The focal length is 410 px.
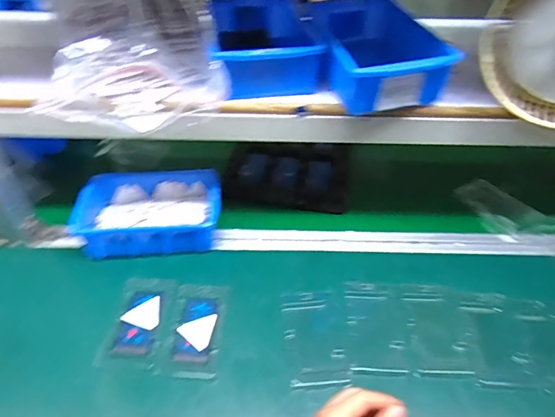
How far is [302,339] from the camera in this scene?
0.524 metres

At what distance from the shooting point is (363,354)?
0.510 m

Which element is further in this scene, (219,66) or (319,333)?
(319,333)

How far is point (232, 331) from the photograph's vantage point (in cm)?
52.9

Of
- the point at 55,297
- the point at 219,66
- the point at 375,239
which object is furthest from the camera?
the point at 375,239

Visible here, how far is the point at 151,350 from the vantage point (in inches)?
20.20

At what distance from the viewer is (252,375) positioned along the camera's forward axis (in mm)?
496

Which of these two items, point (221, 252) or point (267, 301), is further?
point (221, 252)

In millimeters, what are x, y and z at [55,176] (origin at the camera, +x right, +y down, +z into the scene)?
(-401, -57, 743)

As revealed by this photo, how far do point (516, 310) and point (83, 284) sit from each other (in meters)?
0.601

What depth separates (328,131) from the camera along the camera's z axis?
528 millimetres

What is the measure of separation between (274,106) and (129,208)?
308 mm

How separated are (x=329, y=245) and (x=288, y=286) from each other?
0.366 feet

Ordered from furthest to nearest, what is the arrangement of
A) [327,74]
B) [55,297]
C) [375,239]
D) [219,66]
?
[375,239], [55,297], [327,74], [219,66]

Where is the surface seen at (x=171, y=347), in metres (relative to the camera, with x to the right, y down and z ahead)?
(-0.132, 0.174, 0.515)

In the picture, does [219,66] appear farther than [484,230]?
No

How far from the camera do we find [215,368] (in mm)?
500

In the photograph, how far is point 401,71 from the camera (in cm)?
44.9

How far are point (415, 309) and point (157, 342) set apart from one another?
342 mm

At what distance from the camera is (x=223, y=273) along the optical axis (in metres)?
0.586

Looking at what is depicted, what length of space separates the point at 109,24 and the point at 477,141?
1.574 feet

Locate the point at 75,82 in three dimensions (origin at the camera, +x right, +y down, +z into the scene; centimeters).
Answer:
(-24.4, -15.3, 49.8)
